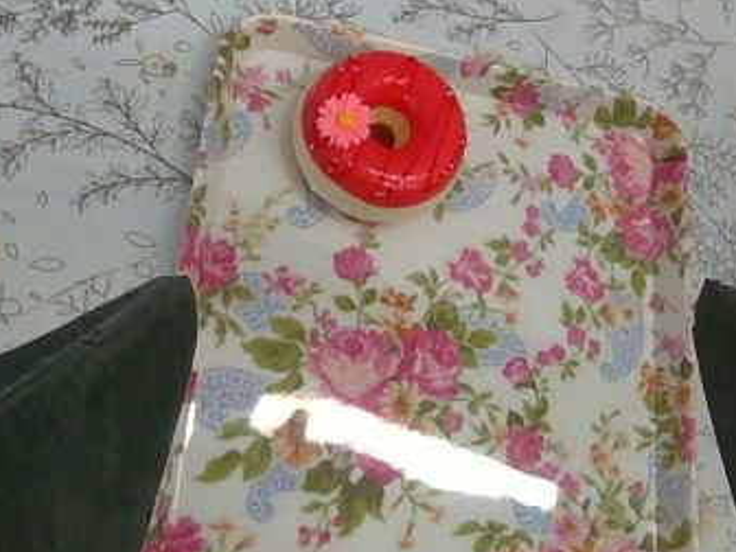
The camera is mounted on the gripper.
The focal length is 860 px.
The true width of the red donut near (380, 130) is 66 millimeters.
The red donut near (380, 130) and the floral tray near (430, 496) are 140 millimeters apart.
